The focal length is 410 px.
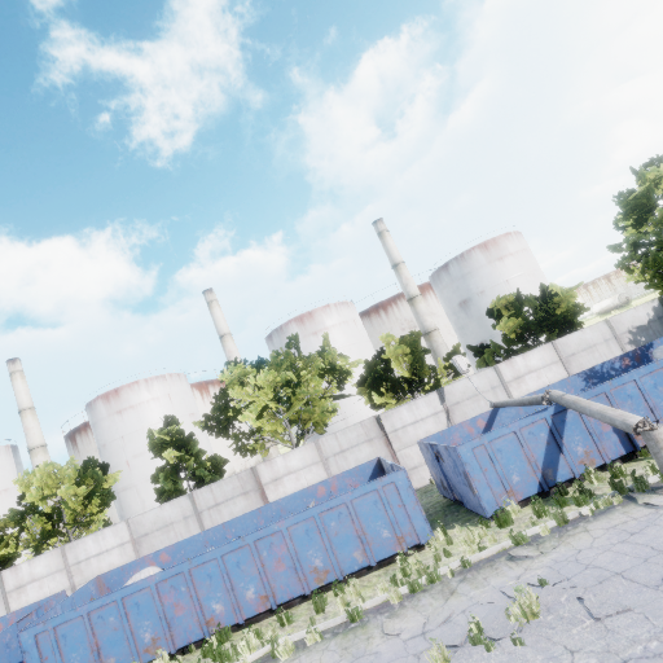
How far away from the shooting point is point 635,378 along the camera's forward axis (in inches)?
511

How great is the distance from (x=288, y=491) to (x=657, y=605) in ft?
46.2

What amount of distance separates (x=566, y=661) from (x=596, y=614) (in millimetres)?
1090

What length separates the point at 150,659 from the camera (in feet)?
34.7

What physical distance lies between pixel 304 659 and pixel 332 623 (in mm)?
1098

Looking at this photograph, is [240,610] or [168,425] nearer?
[240,610]

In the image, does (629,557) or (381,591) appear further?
(381,591)

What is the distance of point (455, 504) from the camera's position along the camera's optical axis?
1472 centimetres

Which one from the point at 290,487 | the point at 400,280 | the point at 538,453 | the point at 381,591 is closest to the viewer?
the point at 381,591

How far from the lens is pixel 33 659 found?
10364mm

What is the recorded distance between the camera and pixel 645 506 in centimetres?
959

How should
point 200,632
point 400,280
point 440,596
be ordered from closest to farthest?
point 440,596 < point 200,632 < point 400,280

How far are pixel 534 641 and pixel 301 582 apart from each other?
6.52 m

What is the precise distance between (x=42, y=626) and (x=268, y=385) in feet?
42.0

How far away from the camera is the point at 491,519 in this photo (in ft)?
39.4

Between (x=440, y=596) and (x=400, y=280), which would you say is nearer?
(x=440, y=596)

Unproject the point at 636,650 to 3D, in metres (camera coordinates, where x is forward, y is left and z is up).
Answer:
(5.78, -4.13, -4.38)

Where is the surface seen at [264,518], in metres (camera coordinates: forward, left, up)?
(15.51, 2.62, -7.27)

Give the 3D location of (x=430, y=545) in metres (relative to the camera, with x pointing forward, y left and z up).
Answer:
(11.57, -2.73, -6.05)

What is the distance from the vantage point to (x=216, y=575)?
11.2m

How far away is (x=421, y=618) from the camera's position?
8364 mm

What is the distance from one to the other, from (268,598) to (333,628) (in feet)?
8.53

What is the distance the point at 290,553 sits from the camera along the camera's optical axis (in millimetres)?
11380
